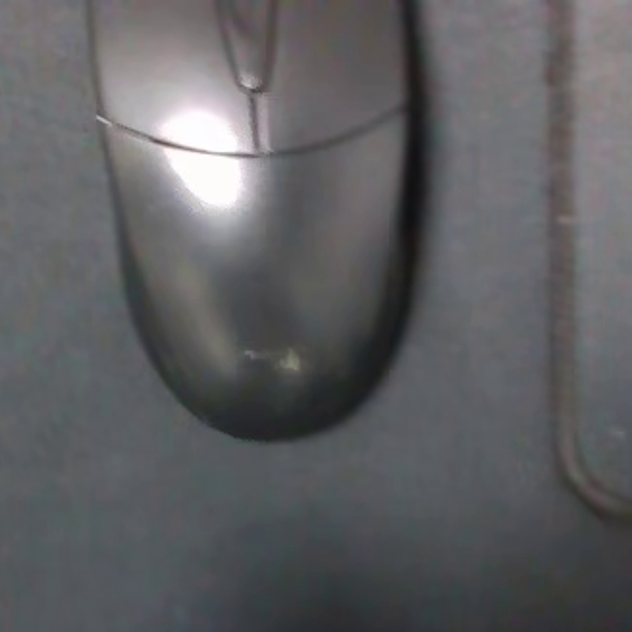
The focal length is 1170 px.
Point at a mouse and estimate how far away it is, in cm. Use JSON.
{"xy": [255, 116], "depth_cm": 21.8}
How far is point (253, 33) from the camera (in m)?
0.217
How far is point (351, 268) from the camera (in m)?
0.231
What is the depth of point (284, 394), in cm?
23.3
